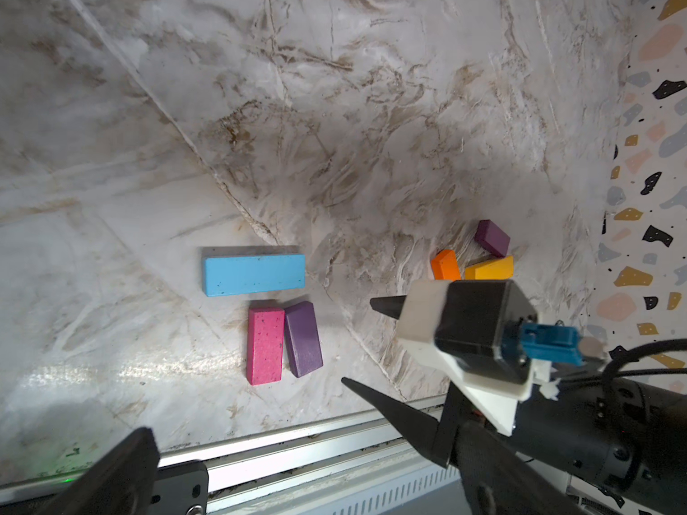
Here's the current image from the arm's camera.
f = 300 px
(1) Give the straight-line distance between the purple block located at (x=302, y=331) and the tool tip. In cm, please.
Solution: ~18 centimetres.
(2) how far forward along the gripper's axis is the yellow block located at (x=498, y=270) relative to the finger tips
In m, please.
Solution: ~0.31 metres.
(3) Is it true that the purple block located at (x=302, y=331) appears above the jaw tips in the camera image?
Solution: Yes.
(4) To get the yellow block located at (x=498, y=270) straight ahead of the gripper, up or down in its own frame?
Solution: Down.
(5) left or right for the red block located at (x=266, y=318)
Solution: Left.
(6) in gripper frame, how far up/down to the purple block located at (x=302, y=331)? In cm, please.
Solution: Down by 9 centimetres.
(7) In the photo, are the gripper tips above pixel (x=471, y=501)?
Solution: Yes.
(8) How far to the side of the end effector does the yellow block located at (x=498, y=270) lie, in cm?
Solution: Right by 27 centimetres.
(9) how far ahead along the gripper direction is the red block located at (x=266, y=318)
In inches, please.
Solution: ~6 inches.
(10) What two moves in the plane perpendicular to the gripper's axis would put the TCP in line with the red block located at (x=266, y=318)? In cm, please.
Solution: Left by 3 centimetres and down by 6 centimetres.
